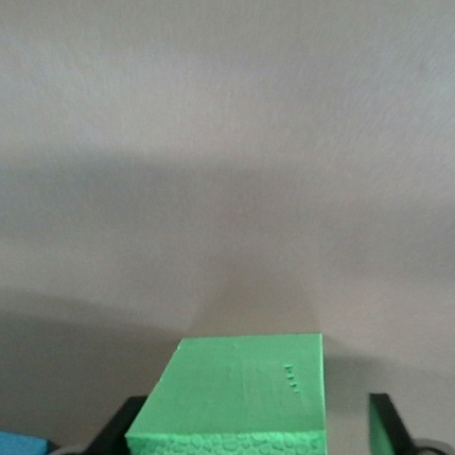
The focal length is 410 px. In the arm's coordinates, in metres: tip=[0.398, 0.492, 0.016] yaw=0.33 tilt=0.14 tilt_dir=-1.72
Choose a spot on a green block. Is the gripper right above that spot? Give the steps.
Green block: at (230, 423)
Spot straight below the gripper: (259, 405)
Offset right in the picture ≈ -0.005 m
Offset up in the picture ≈ 0.017 m, after correcting for the viewing angle (in raw pixels, the point is below the landing spot)
Picture right, in the arm's axes = (cos(yaw), sin(yaw)) = (cos(0.33), sin(0.33)) = (0.946, 0.324)
Picture up, in the arm's axes = (-sin(yaw), cos(yaw)) = (-0.324, 0.946)
Move = offset right × picture right + offset up × picture up = -0.005 × (0.946, 0.324) + 0.017 × (-0.324, 0.946) = (-0.010, 0.014) m
Target = tip + move = (0.398, 0.492) + (-0.010, 0.014) = (0.388, 0.506) m
Distance to move = √((-0.010)² + 0.014²) = 0.017 m
Lined up (within 0.02 m)? 0.017 < 0.02, so yes
